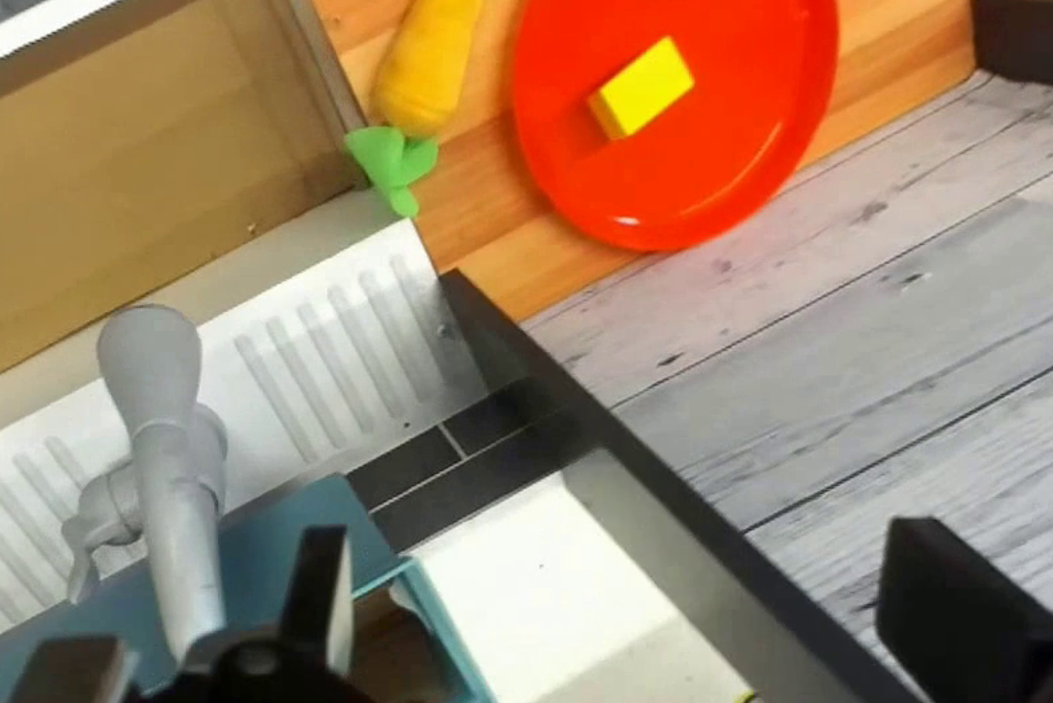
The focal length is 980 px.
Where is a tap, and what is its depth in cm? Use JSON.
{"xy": [171, 484], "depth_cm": 31.1}
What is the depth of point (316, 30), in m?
0.468
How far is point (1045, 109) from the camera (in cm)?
51.3
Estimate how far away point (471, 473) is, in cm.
50.6
